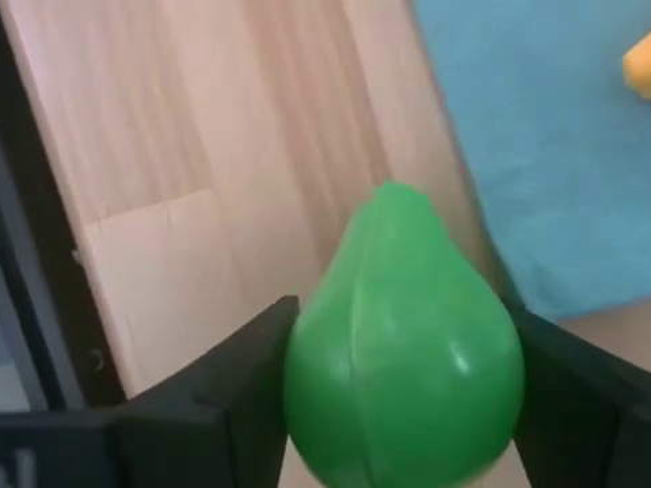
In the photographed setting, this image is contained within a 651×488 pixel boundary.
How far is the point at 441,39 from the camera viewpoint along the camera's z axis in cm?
10.0

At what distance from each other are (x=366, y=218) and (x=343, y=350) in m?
0.029

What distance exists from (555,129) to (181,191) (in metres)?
0.096

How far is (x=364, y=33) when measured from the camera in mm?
106

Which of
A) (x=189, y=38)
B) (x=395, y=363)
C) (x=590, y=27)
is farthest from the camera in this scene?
(x=189, y=38)

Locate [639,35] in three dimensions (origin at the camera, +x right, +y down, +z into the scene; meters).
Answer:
(0.068, -0.045, 0.089)

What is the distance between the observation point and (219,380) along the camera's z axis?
65mm

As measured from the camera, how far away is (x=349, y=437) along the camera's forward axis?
7.0cm

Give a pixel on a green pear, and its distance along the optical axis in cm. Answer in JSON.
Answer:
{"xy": [403, 366], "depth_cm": 6.9}

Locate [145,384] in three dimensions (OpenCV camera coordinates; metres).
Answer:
(-0.053, 0.041, 0.134)

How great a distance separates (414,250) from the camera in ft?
0.264

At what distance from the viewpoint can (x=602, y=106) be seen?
93mm

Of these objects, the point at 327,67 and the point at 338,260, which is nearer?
the point at 338,260

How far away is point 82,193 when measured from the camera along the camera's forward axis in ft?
0.427

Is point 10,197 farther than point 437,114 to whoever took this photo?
Yes

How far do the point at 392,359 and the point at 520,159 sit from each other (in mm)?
59

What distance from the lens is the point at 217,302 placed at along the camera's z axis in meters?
0.125
